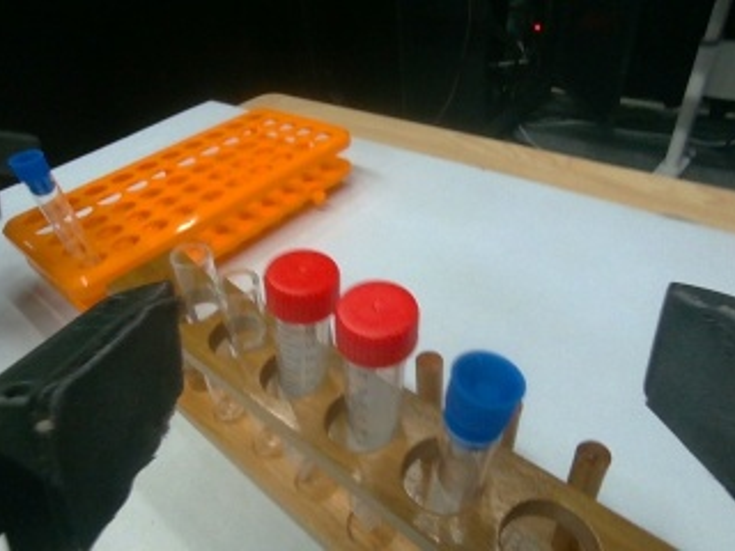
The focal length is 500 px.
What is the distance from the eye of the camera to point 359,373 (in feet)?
0.412

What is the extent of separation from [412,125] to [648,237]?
1.008 feet

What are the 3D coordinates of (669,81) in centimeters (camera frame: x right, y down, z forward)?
(114.6, -73.7, 189.2)

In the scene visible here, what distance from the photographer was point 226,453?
0.234 metres

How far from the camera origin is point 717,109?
1.821 meters

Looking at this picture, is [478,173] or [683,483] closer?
[683,483]

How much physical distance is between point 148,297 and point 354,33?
5.451 feet

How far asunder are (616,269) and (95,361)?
1.057ft

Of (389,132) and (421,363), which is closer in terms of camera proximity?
(421,363)

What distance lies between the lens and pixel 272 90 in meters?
1.626

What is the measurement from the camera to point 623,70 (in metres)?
1.462

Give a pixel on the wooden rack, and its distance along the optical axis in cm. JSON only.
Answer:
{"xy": [256, 451], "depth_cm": 22.4}

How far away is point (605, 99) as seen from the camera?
5.181ft

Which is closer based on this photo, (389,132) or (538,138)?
(389,132)

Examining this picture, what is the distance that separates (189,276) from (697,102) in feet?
5.440

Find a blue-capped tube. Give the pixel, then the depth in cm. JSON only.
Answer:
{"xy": [474, 423], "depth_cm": 10.7}

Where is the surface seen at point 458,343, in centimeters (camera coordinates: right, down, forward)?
(5.2, 3.9, 28.5)

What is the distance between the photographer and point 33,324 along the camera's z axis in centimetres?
33.3

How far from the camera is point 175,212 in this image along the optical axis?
340 millimetres
